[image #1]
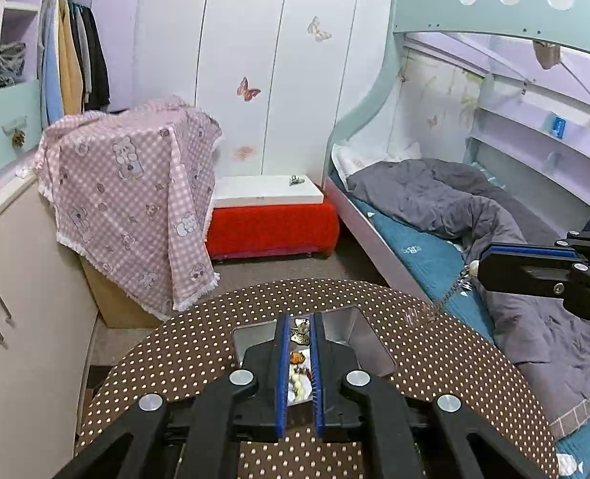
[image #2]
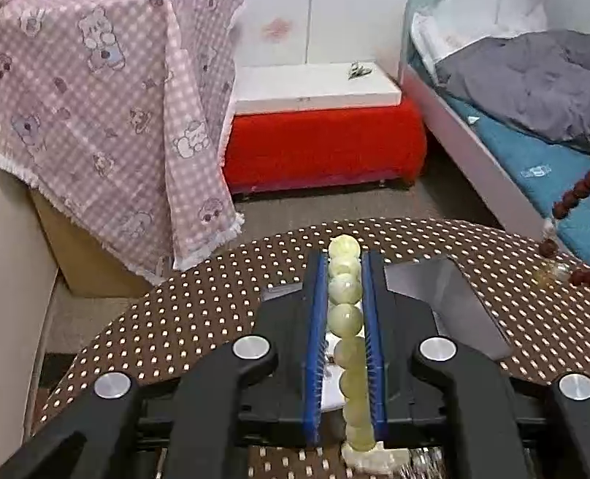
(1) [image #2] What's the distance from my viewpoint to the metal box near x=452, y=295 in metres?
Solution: 0.291 m
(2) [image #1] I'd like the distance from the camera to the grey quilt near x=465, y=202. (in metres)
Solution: 1.054 m
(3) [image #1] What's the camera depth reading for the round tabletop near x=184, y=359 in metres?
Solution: 0.301 m
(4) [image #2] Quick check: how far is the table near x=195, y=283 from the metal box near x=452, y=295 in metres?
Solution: 0.215 m
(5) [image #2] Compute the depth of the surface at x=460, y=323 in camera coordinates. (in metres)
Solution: 0.272 m
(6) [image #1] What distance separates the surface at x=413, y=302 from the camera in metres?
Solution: 0.421 m
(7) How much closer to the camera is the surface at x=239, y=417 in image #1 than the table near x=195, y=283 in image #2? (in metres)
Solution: 0.322 m
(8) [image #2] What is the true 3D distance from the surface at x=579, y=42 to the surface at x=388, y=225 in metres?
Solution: 1.401 m
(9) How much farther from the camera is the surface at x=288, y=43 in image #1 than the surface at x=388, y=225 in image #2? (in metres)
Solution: 0.843 m
